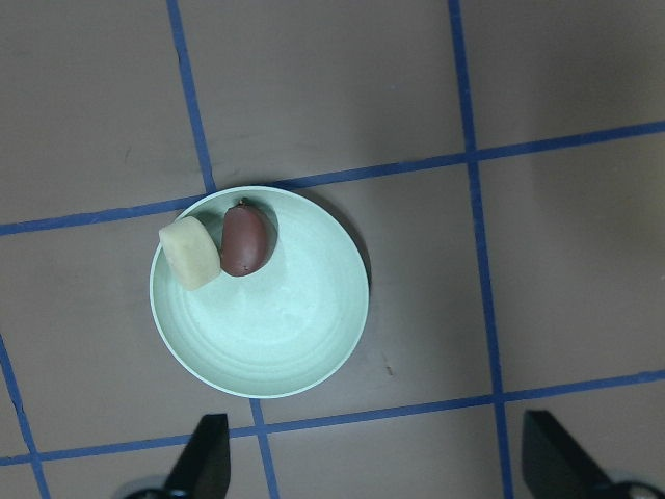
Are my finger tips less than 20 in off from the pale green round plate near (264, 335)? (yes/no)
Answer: yes
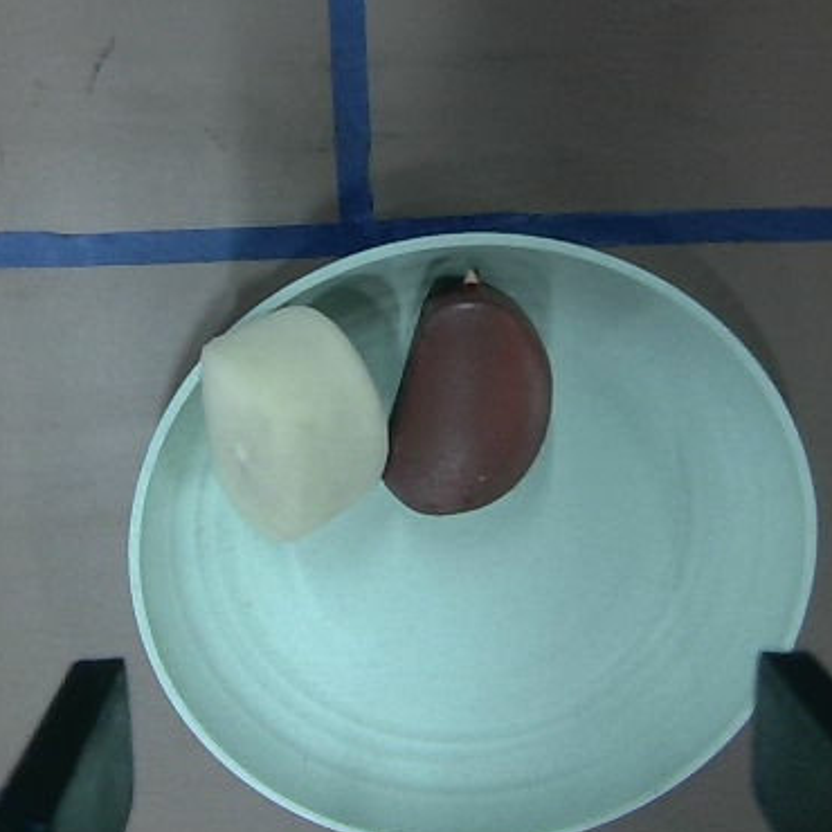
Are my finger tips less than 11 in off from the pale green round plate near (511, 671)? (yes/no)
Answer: yes
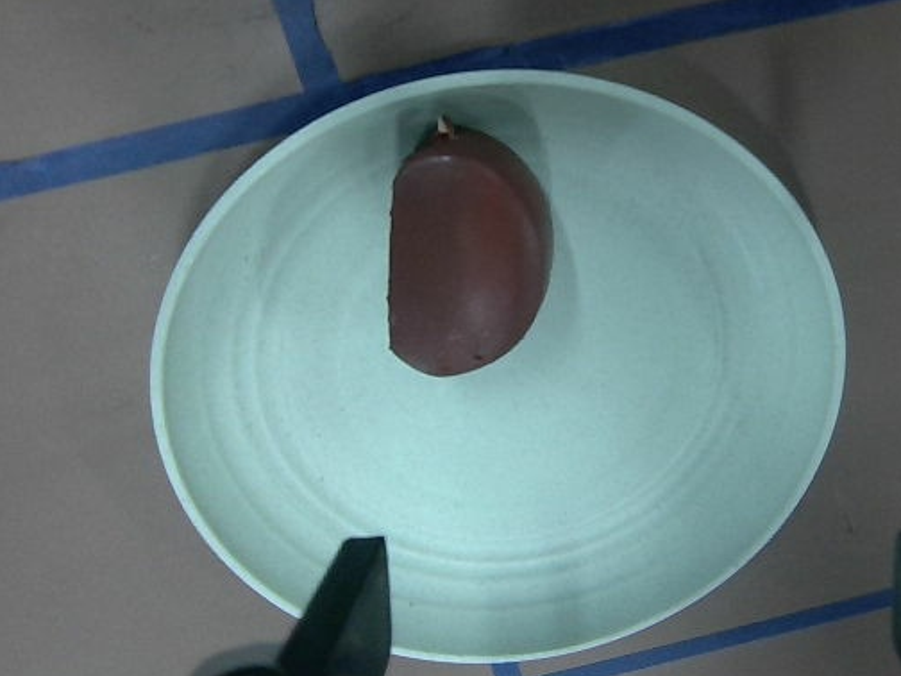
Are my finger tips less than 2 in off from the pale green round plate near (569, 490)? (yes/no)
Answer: no
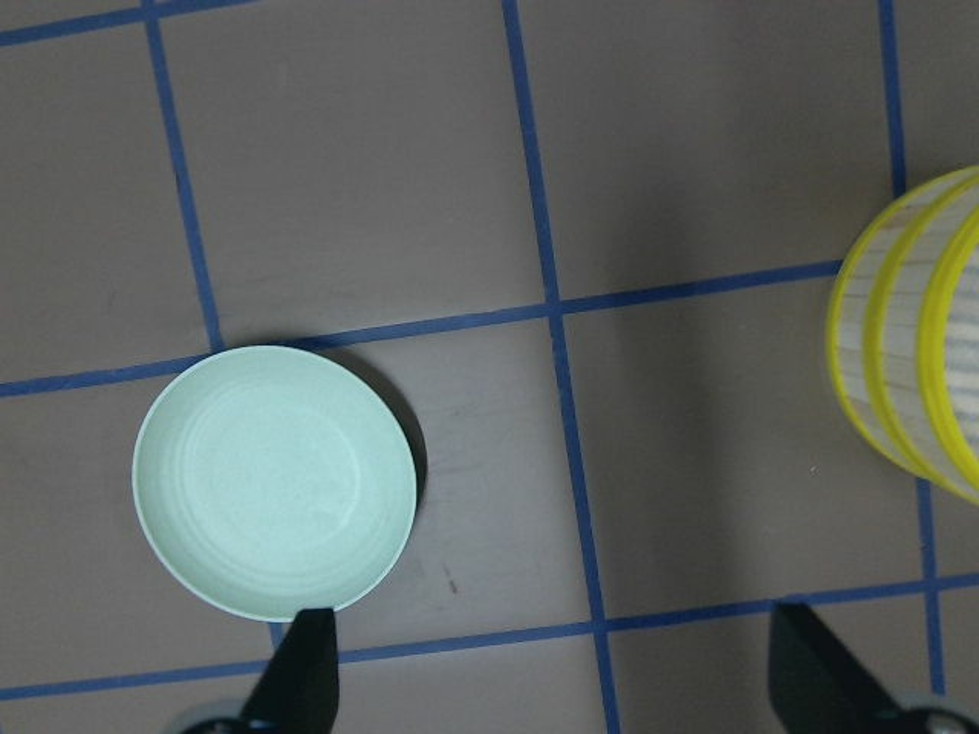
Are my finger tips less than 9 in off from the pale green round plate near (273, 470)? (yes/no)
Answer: no
